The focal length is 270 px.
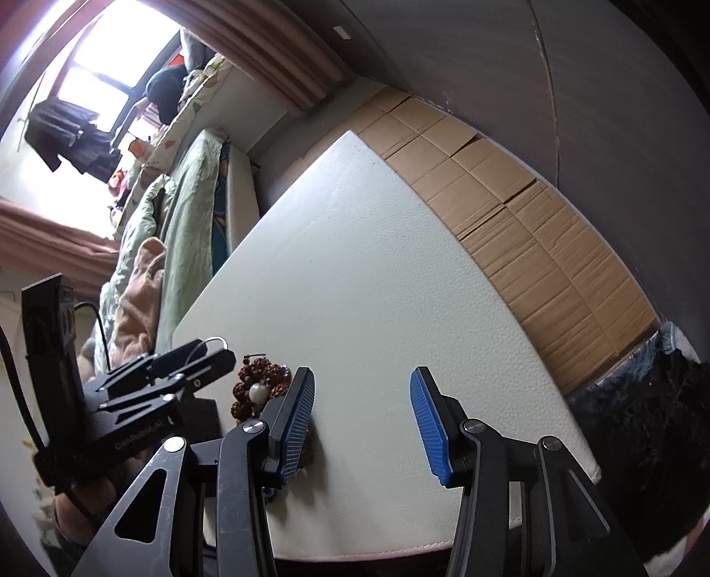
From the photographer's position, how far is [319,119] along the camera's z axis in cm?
125.6

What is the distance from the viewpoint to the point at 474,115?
61.1cm

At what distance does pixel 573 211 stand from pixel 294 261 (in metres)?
0.63

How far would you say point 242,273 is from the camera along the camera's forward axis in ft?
1.01

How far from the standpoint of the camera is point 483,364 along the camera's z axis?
0.428ft

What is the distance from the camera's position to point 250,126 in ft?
4.36

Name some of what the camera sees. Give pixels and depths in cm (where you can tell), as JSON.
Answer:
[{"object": "brown beads", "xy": [257, 373], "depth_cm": 21.0}, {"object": "bangle", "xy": [216, 340]}]

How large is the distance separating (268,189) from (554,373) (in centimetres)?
143.2

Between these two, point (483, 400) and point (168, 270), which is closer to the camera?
point (483, 400)

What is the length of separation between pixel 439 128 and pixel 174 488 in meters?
1.02

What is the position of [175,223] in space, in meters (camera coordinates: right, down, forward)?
(-0.537, -0.241, 0.643)

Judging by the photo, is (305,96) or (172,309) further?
(305,96)

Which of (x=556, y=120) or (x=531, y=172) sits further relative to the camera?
(x=531, y=172)

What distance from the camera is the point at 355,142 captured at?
0.25 m

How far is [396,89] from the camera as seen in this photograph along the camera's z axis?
96.4 centimetres

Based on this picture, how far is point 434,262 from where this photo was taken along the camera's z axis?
0.536 ft

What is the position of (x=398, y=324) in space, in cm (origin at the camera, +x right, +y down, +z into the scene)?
(2.4, 1.2, 16.8)

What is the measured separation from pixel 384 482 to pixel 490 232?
1.995 ft
